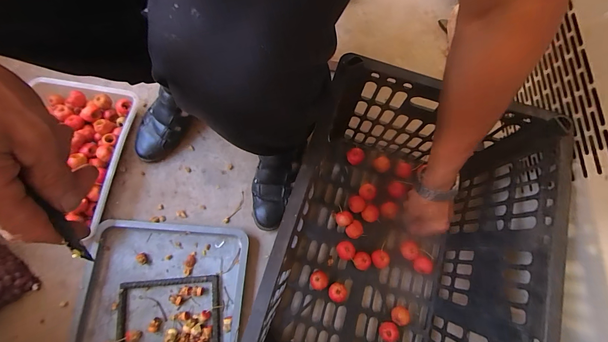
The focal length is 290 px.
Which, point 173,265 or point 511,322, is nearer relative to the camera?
point 511,322

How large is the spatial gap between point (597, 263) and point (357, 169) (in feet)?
1.250

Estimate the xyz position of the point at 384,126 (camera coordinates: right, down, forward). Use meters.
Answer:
(0.147, -0.081, 0.525)

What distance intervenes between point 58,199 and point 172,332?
441 millimetres

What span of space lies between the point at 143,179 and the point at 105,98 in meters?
0.194

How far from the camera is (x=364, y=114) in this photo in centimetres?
51.1

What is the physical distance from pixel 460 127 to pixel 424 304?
1.296 feet

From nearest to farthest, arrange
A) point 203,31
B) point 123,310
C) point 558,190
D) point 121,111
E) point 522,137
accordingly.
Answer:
point 203,31 < point 558,190 < point 522,137 < point 123,310 < point 121,111

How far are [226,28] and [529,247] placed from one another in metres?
0.431

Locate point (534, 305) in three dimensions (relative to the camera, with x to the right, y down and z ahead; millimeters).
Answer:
(270, 157, 337)

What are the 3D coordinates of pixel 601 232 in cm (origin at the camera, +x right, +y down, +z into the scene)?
(36.0, 7.4, 34.9)

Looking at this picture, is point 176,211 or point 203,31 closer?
point 203,31

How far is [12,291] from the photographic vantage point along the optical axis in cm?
53.3

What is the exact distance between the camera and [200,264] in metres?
0.581

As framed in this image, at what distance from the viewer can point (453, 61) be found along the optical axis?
0.917 feet

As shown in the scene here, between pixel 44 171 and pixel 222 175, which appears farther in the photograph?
pixel 222 175

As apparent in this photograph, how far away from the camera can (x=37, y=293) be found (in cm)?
56.4

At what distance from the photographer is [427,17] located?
0.751 meters

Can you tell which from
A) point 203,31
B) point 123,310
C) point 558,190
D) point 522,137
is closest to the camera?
point 203,31

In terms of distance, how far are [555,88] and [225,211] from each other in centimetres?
59.9

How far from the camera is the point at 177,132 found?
2.021 ft

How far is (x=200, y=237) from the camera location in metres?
0.589

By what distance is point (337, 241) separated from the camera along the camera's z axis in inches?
23.24
